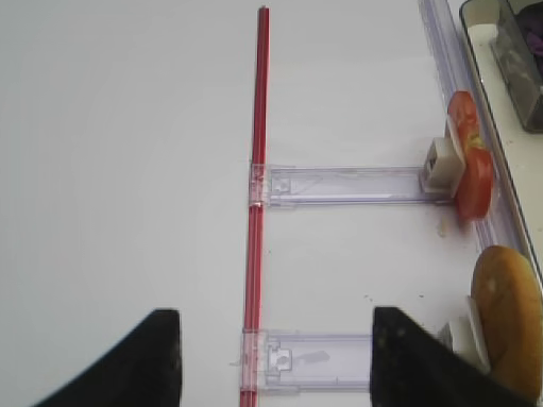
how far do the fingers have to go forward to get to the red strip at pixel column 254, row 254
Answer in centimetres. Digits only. 24.0
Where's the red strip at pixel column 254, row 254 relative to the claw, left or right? left
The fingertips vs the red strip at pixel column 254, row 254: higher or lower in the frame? lower
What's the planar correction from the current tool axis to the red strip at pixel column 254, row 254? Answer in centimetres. left 1.2 and down 8.8
